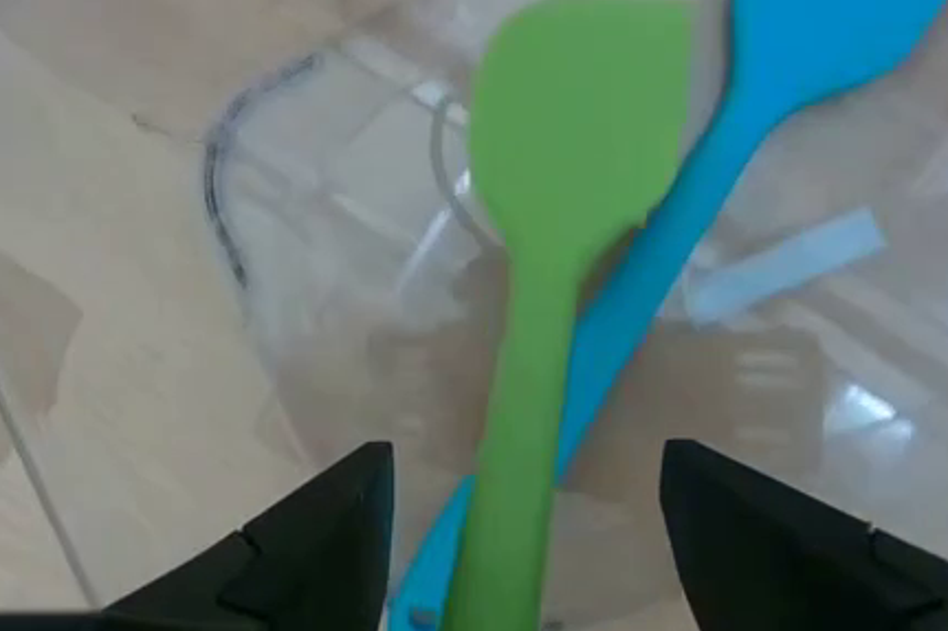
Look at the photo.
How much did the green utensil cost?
The photo can't show what the green utensil cost.
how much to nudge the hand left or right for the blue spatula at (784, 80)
Maybe 5.5 cm right.
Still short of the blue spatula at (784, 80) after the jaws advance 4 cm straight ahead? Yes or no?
Yes.
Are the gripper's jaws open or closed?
Open
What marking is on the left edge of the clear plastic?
There is a dark, curved, scribbled line along its left edge.
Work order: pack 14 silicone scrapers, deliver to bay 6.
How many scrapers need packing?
14 scrapers
